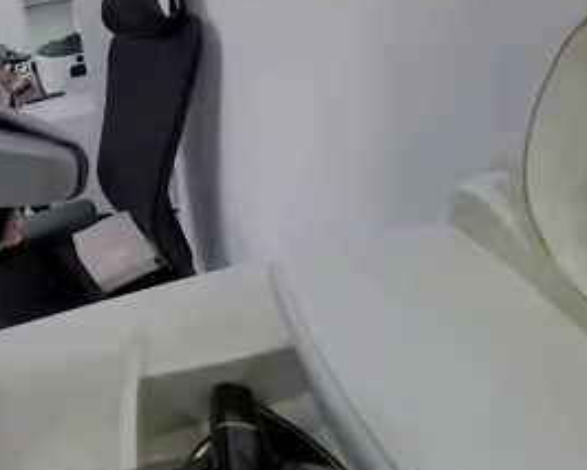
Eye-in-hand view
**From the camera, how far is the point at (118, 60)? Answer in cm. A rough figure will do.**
81 centimeters

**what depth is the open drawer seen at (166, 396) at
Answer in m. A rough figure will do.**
0.13 meters

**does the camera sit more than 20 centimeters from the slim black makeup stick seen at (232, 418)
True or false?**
false

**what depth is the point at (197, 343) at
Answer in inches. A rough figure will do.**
6 inches

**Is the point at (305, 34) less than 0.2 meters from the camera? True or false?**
false

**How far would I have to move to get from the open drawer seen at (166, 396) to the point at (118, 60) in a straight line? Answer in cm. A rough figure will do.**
97 centimeters

